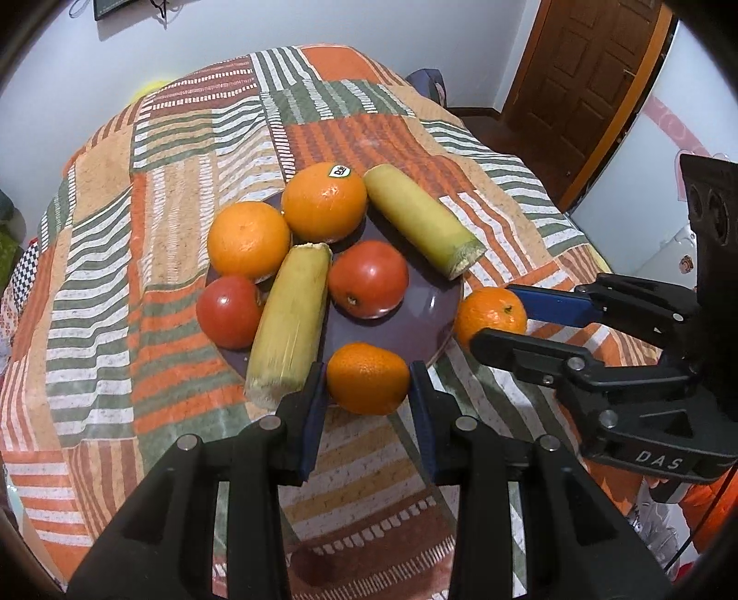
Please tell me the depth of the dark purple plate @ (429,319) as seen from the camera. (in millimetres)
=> 192 millimetres
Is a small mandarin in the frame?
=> yep
